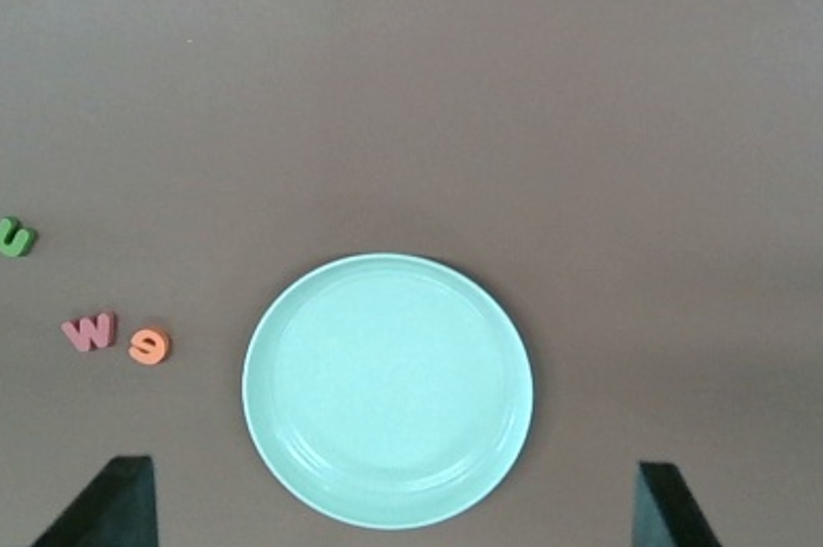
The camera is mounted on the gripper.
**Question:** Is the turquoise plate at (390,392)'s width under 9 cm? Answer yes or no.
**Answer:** no

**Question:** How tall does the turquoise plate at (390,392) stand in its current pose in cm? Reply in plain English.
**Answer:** In this pose, the height of the turquoise plate at (390,392) is 1.8 cm.

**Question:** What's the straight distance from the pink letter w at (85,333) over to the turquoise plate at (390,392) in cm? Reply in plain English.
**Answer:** Measured in 3D, the distance from the pink letter w at (85,333) to the turquoise plate at (390,392) is 22.2 cm.

